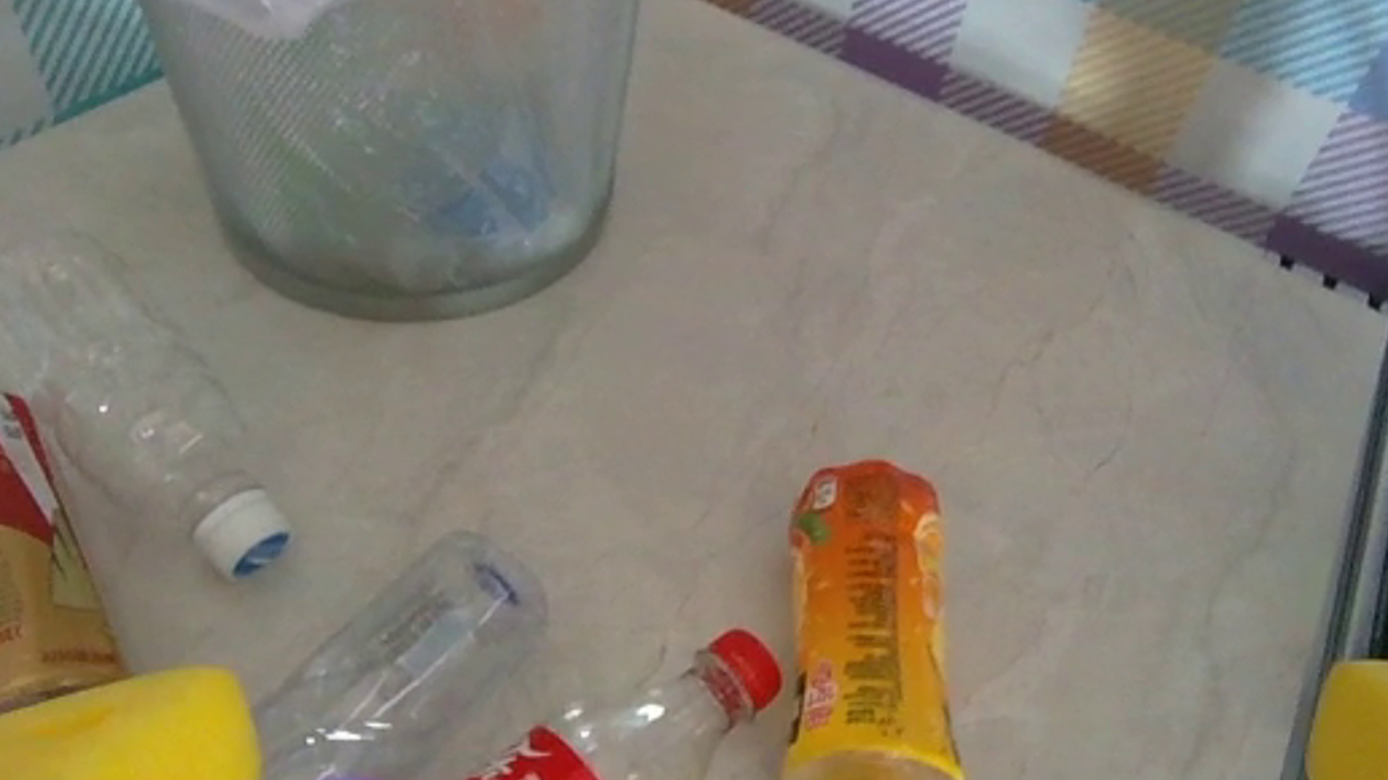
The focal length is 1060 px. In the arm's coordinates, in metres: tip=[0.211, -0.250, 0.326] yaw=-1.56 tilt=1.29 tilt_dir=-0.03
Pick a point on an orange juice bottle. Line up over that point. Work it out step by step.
Orange juice bottle: pixel (875, 765)
Where the gripper would land: below the picture
Error right in the picture ~ 0.071 m
Error up in the picture ~ 0.115 m
Picture right, in the arm's axes = (cos(yaw), sin(yaw)) = (cos(-1.56), sin(-1.56)) = (0.011, -1.000)
Picture up, in the arm's axes = (-sin(yaw), cos(yaw)) = (1.000, 0.011)
Move = error right * picture right + error up * picture up = 0.071 * (0.011, -1.000) + 0.115 * (1.000, 0.011) = (0.116, -0.070) m
Target = tip + move = (0.211, -0.250) + (0.116, -0.070) = (0.327, -0.320) m
Length of the move = sqrt(0.116**2 + (-0.070)**2) = 0.135 m
Lined up before the move (within 0.02 m)? 0.135 >= 0.02, so no
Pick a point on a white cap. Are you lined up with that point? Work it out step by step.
White cap: pixel (240, 536)
Where the gripper would land: below the picture
Error right in the picture ~ -0.167 m
Error up in the picture ~ 0.199 m
Picture right, in the arm's axes = (cos(yaw), sin(yaw)) = (cos(-1.56), sin(-1.56)) = (0.011, -1.000)
Picture up, in the arm's axes = (-sin(yaw), cos(yaw)) = (1.000, 0.011)
Move = error right * picture right + error up * picture up = -0.167 * (0.011, -1.000) + 0.199 * (1.000, 0.011) = (0.197, 0.169) m
Target = tip + move = (0.211, -0.250) + (0.197, 0.169) = (0.408, -0.081) m
Length of the move = sqrt(0.197**2 + 0.169**2) = 0.260 m
Lined up (within 0.02 m)? 0.260 >= 0.02, so no
